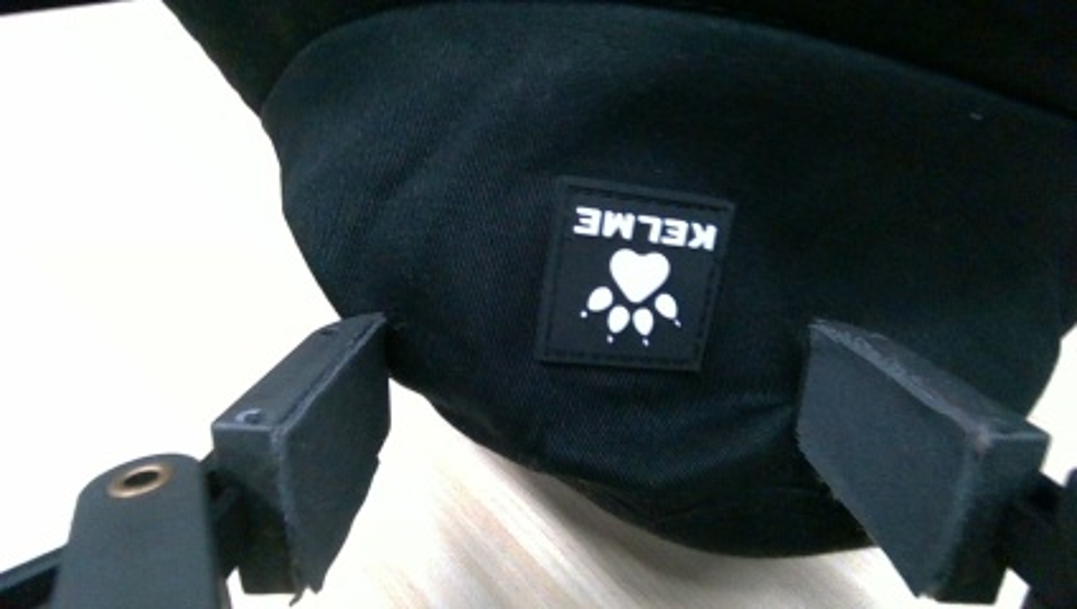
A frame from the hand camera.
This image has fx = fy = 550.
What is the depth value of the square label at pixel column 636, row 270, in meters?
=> 0.082
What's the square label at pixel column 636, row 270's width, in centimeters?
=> 2.6
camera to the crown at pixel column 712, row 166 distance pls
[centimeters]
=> 8.1
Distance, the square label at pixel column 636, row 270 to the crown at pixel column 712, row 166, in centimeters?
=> 1.9
